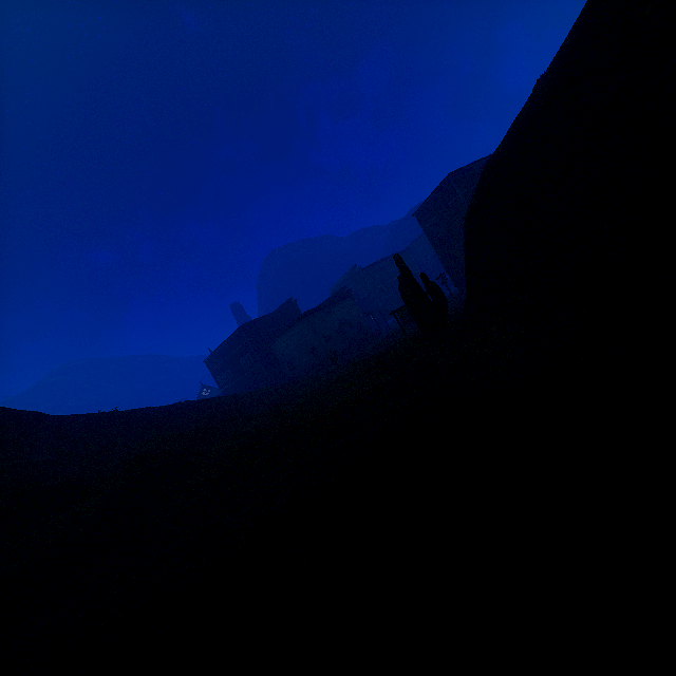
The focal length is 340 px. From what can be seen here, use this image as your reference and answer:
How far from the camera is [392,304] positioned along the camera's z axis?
6231cm

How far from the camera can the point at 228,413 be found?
27.8 m

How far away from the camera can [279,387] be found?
113 feet

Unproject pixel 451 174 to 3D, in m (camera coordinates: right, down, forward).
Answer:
(11.33, -16.28, 33.72)

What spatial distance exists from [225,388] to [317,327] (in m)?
25.5

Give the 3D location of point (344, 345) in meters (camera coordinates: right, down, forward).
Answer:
(0.92, 1.06, 45.41)

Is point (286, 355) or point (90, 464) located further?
point (286, 355)

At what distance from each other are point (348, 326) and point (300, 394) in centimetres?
2103

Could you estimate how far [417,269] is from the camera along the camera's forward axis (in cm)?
6600

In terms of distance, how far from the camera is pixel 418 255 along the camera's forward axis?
7938 centimetres

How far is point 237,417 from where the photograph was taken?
2609cm

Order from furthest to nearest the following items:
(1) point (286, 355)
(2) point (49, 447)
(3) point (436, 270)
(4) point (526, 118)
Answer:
(3) point (436, 270) → (1) point (286, 355) → (2) point (49, 447) → (4) point (526, 118)

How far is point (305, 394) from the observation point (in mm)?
25422

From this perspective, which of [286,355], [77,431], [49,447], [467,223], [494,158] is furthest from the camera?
[286,355]

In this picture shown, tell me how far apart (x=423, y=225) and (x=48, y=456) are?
4018cm

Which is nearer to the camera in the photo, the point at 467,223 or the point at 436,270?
the point at 467,223

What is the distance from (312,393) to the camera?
23.7 m

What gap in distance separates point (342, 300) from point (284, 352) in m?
11.2

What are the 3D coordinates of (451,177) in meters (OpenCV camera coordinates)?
(11.31, -15.93, 33.66)

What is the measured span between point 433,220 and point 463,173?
587cm

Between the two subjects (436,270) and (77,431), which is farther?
(436,270)

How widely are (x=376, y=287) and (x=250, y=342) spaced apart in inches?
988

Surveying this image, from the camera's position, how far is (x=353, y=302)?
49.7 meters
